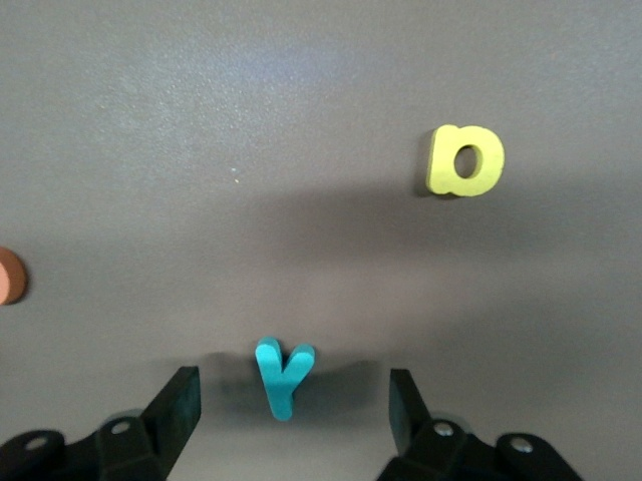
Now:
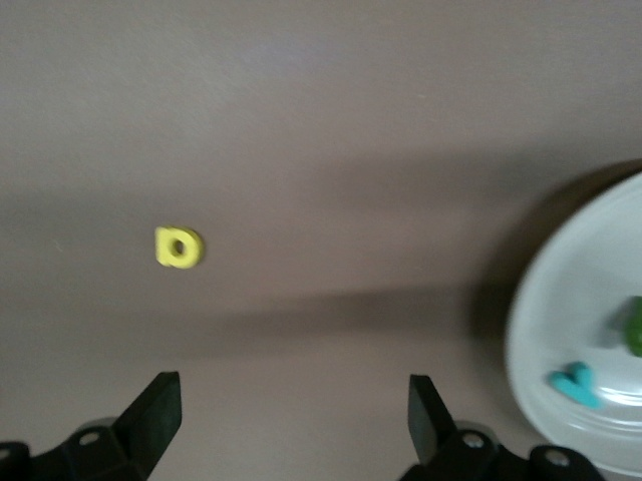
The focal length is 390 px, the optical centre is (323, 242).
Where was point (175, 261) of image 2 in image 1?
[460, 185]
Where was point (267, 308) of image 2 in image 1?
[591, 268]
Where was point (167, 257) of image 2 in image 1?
[447, 178]
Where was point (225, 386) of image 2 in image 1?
[495, 410]
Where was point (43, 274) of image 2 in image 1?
[202, 227]
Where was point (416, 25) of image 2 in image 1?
out of view
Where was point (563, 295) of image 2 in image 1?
out of view
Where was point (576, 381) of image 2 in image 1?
out of view
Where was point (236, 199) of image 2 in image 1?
[569, 76]
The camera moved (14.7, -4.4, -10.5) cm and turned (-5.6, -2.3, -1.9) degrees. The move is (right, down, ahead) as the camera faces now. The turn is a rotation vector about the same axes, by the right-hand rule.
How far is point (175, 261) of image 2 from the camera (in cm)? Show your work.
Match in image 1: (460, 185)
Lens distortion: small
Corrected for the turn = (460, 185) rotated by (5.6, 2.3, 1.9) degrees = (483, 149)
Shift in x = 483 − 175 = 308 px
Pixels from centre = 483 − 323 = 160 px
Depth = (focal length × move right − pixels from centre × move ahead) / shift = (390 × 14.7 − 160 × (-10.5)) / 308 = (5733 − (-1680)) / 308 = 7413 / 308 = 24.1 cm
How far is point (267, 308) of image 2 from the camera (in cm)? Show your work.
Match in image 1: (591, 268)
Lens distortion: small
Corrected for the turn = (591, 268) rotated by (5.6, 2.3, 1.9) degrees = (613, 239)
Shift in x = 613 − 267 = 346 px
Pixels from centre = 613 − 323 = 290 px
Depth = (focal length × move right − pixels from centre × move ahead) / shift = (390 × 14.7 − 290 × (-10.5)) / 346 = (5733 − (-3045)) / 346 = 8778 / 346 = 25.4 cm
